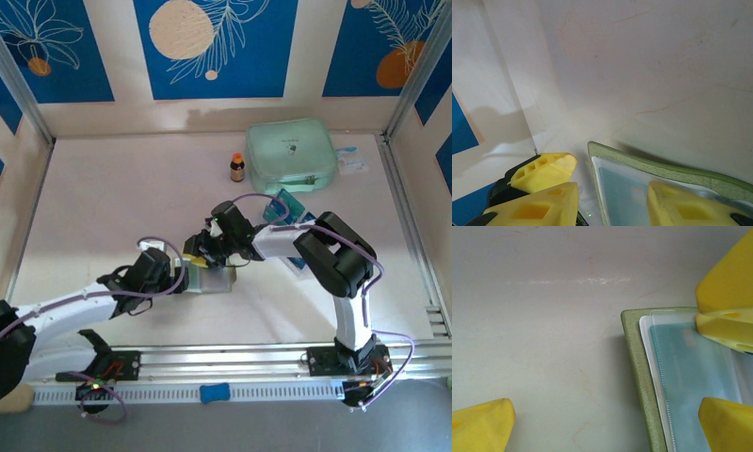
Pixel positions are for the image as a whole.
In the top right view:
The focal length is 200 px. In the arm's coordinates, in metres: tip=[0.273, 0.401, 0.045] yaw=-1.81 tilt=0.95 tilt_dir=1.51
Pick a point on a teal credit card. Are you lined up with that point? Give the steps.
Teal credit card: at (619, 201)
Going straight down, the gripper lands at: (637, 176)
Error right in the image: about -0.010 m
Error up in the image: about -0.031 m
Image right, in the arm's axes = (cos(yaw), sin(yaw)) = (cos(-1.81), sin(-1.81)) = (-0.237, -0.972)
Image up, in the arm's axes = (-sin(yaw), cos(yaw)) = (0.972, -0.237)
Move = error right * image right + error up * image up = -0.010 * (-0.237, -0.972) + (-0.031) * (0.972, -0.237) = (-0.028, 0.017) m
New position = tip + move = (0.273, 0.401) + (-0.028, 0.017) = (0.245, 0.418) m
Distance to move = sqrt((-0.028)^2 + 0.017^2) = 0.033 m
Lined up (within 0.02 m)? 0.033 >= 0.02, so no
